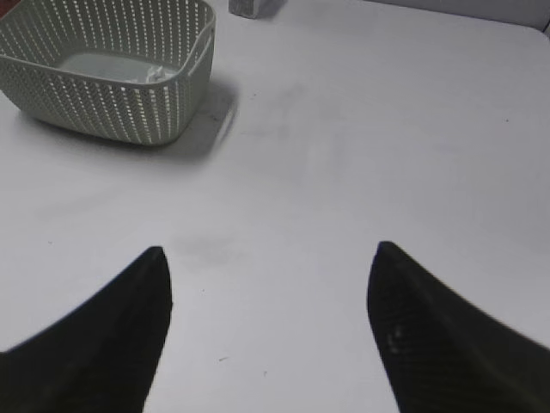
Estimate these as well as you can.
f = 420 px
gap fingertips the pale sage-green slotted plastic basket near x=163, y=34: 42 centimeters
